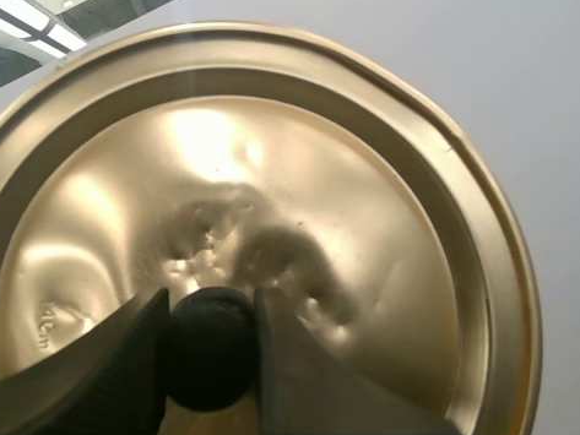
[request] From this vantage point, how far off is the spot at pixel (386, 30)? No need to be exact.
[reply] About 16 inches from the camera.
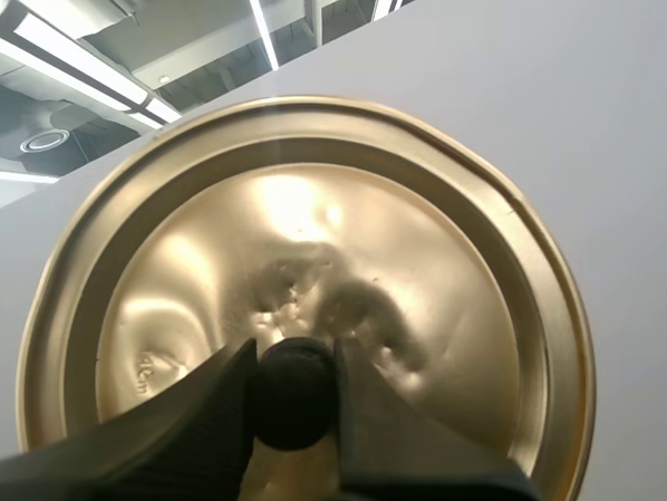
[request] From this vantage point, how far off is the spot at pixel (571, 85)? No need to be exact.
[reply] About 15 inches from the camera.
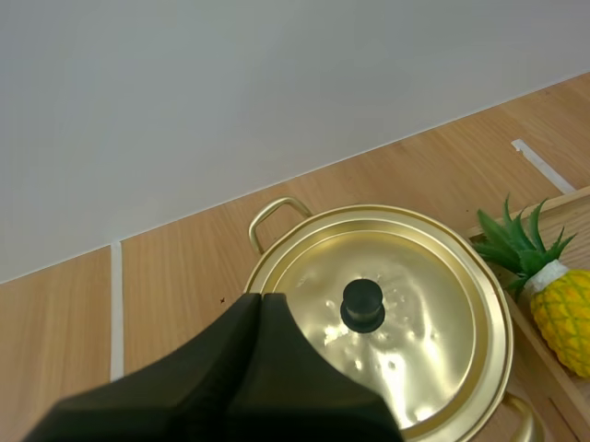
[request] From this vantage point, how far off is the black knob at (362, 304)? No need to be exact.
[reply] About 9 inches from the camera.
